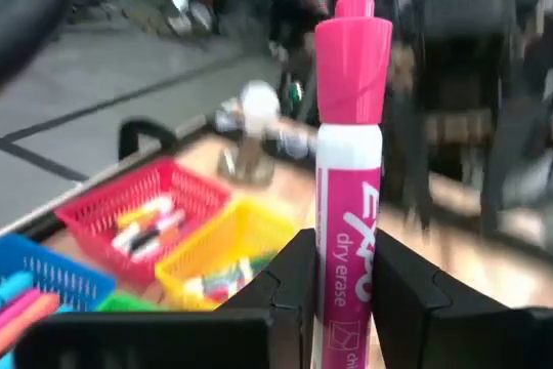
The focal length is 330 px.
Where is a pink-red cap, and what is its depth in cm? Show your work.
Position in the image: (352, 36)
Edges: (316, 62), (388, 62)
Size in the image = 388 - 316 = 72 px
Real size ≈ 1.6 cm
Distance = focal length × real size / size in the image = 330 × 1.6 / 72 = 7.3 cm
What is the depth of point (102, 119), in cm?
216.5
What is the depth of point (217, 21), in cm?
454.2
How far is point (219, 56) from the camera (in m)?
3.913
